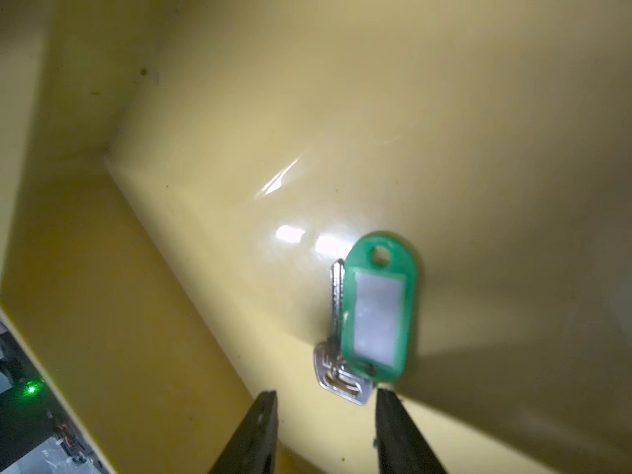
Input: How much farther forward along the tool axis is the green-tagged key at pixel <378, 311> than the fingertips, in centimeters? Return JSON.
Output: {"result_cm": 1.0}
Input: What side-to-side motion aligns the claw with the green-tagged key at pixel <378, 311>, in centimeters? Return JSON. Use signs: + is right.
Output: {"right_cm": 1.9}
